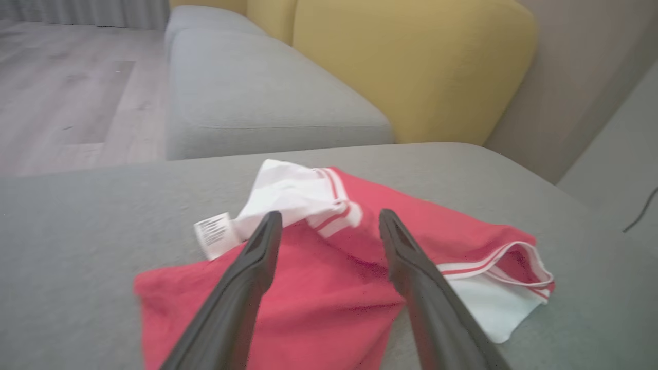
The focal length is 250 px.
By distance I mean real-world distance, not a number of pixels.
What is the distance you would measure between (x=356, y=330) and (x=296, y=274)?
5.5 cm

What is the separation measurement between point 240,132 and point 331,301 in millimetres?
451

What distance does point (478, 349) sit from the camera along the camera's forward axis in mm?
53

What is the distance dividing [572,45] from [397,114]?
46.1 centimetres

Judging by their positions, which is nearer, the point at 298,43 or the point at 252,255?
the point at 252,255

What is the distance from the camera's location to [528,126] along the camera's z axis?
720 mm

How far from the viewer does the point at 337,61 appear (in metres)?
1.010

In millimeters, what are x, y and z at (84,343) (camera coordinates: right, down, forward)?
(-152, 92, 147)

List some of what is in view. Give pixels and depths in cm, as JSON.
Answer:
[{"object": "garment", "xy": [329, 288], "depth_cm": 16.9}]

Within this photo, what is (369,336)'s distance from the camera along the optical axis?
16.3 centimetres

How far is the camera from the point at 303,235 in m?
0.204

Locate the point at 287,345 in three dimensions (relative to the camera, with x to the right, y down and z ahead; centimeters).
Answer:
(-2.3, 8.4, 14.0)

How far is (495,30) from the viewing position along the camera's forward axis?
0.556 m

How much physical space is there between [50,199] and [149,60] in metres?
2.170

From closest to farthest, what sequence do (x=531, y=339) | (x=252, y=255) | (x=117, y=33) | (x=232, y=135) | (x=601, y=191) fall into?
1. (x=252, y=255)
2. (x=531, y=339)
3. (x=232, y=135)
4. (x=601, y=191)
5. (x=117, y=33)

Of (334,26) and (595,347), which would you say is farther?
(334,26)

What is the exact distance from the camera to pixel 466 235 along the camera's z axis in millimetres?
237

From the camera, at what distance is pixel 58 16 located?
7.521ft
